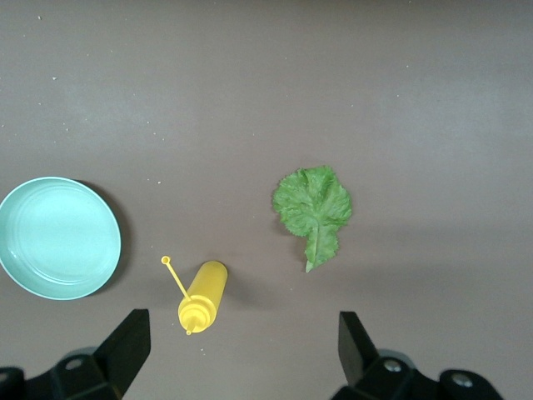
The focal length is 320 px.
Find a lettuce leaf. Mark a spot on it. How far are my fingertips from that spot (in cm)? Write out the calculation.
Where the fingertips would meet: pixel (247, 318), depth ≈ 16.4 cm
Lettuce leaf: pixel (311, 203), depth ≈ 51.1 cm
Ahead = object depth - fingertip depth = 51.1 - 16.4 = 34.7 cm
Right of the fingertips ≈ 7.9 cm
Down from the fingertips ≈ -5.6 cm
Total distance = √(ahead² + right² + down²) = √(34.7² + 7.9² + (-5.6)²) = 36.0 cm
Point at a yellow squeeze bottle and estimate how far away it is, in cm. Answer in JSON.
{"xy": [198, 306], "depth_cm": 38.7}
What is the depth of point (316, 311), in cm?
54.6
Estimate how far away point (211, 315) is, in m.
0.39
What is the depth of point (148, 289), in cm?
53.9
